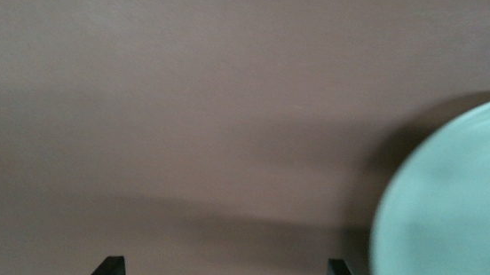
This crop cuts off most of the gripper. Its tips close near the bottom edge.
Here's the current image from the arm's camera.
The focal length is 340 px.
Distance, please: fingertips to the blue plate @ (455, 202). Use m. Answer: Approximately 0.160 m
